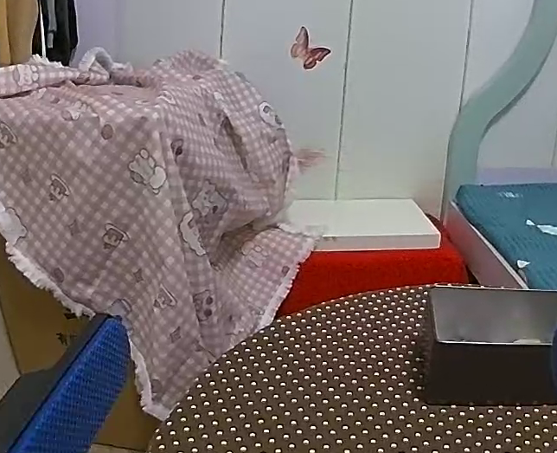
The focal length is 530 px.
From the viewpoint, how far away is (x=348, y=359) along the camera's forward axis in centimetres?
48.7

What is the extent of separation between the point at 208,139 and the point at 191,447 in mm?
825

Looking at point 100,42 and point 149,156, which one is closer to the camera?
point 149,156

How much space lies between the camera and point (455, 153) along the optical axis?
5.563 ft

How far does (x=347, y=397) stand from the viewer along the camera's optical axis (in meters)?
0.436

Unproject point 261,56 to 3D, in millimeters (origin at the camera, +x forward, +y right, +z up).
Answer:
(1587, -58, 522)

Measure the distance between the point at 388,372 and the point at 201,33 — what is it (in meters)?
1.348

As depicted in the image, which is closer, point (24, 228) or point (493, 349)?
point (493, 349)

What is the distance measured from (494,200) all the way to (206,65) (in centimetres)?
100.0

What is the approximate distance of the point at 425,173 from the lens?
5.731 feet

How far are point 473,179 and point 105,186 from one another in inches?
49.91

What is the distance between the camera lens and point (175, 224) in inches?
37.50

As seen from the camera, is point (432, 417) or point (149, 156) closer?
point (432, 417)

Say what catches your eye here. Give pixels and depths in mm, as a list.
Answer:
- tin (492, 362): 395 mm

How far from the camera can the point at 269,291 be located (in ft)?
4.613

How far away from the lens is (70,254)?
0.975m

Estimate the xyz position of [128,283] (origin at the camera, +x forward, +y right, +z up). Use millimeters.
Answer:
(1002, -292, -114)

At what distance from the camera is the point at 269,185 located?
4.604 ft
